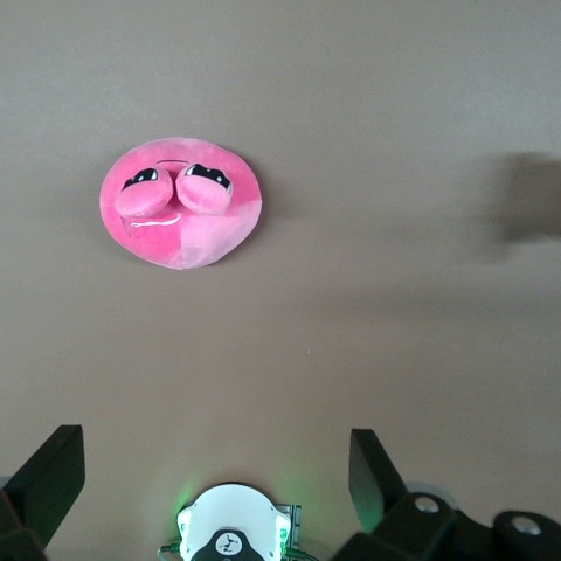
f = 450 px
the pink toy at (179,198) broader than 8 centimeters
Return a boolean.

true

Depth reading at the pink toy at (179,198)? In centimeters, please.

45.0 centimeters

